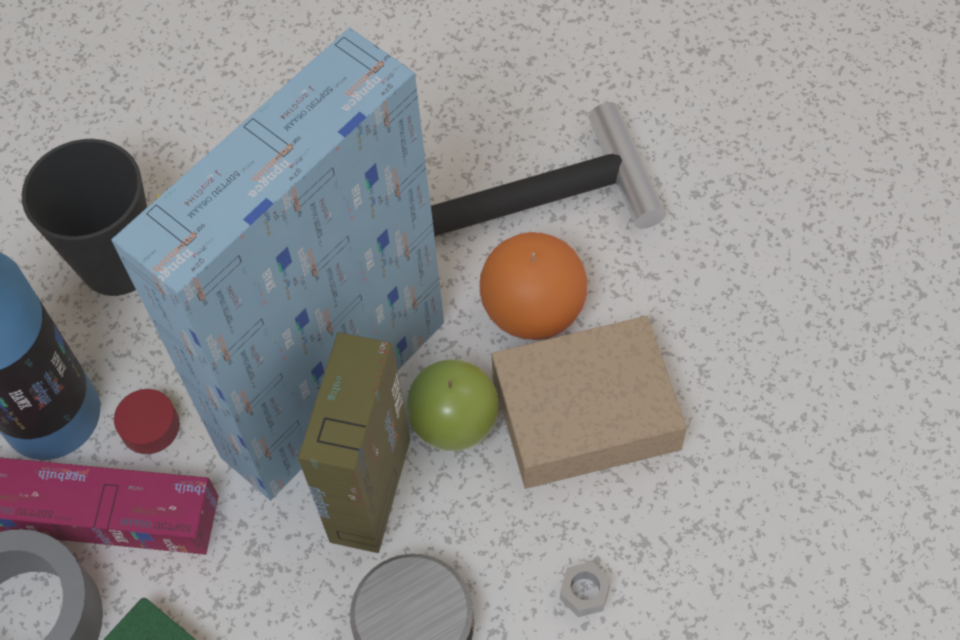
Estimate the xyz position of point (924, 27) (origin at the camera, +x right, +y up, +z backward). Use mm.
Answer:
(385, 253, -1260)

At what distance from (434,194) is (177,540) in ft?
1.162

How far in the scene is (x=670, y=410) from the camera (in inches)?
41.48

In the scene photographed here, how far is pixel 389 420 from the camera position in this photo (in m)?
0.995

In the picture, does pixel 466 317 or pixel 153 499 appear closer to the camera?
pixel 153 499

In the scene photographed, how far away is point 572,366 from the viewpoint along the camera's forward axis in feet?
3.519

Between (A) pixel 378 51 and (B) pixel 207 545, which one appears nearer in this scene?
(A) pixel 378 51

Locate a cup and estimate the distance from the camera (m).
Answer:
[86,205], 1.153 m

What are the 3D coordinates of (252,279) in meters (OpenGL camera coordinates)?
(-0.133, 0.024, -0.852)

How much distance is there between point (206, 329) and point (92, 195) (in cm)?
35.3

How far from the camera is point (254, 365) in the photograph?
92.1 centimetres

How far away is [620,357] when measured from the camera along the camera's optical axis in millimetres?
1075

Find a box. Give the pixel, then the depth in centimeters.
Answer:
[587, 401], 105.9 centimeters

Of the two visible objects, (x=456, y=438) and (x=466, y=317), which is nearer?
(x=456, y=438)

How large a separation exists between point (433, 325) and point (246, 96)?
11.21 inches

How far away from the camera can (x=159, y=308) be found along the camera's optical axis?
855 millimetres

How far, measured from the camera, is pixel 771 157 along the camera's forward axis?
120.3cm

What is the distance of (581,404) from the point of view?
41.66 inches

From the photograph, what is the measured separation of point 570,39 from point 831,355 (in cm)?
36.4
